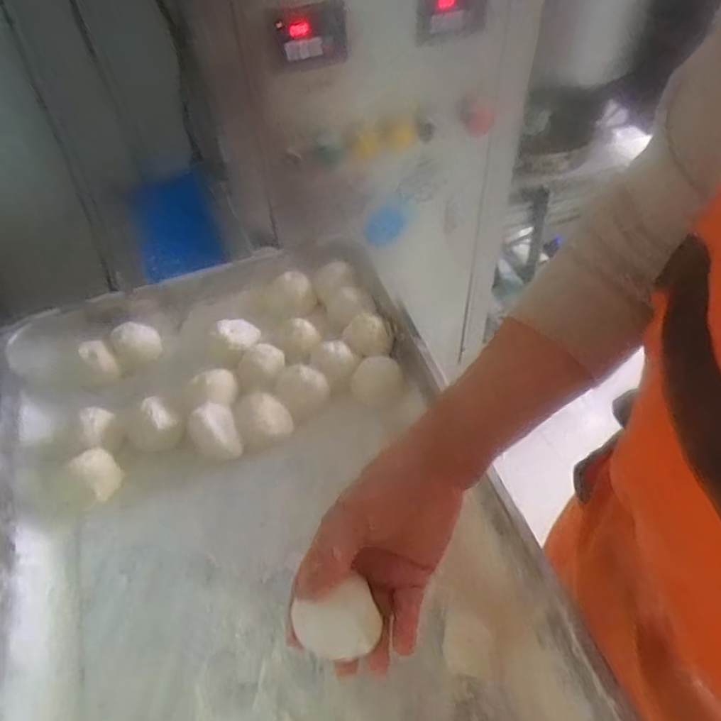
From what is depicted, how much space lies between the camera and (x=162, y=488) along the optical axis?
1.596ft

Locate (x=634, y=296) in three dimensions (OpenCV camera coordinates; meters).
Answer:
(0.160, -0.038, 0.332)

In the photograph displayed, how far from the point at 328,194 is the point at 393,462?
1.963 feet

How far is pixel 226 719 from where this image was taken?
1.247 ft

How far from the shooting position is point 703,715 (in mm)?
337

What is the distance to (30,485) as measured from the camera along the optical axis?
481 millimetres

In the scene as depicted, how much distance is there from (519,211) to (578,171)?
156mm

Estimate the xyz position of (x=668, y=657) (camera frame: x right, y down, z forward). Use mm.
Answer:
(194, 188, 358)

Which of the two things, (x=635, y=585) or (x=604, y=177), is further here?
(x=604, y=177)

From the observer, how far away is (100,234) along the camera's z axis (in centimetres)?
161.0

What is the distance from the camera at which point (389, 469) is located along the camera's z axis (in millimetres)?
348

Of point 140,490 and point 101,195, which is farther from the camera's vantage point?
point 101,195

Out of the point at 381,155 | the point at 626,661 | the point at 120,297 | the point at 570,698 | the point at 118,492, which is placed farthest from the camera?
the point at 381,155

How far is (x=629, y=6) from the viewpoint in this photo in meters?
1.060

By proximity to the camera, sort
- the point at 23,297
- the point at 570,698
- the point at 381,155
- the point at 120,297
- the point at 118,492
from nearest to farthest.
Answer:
the point at 570,698 → the point at 118,492 → the point at 120,297 → the point at 381,155 → the point at 23,297

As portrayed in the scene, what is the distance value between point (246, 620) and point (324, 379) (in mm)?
208

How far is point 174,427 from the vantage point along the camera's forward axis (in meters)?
0.501

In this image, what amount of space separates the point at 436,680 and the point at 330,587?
127 mm

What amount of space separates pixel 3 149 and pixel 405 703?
144.6cm

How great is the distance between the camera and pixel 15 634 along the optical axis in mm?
402

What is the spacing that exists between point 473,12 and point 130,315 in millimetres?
591

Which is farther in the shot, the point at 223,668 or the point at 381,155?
the point at 381,155

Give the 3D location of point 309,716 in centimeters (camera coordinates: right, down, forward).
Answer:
(-3.4, 23.7, 37.9)
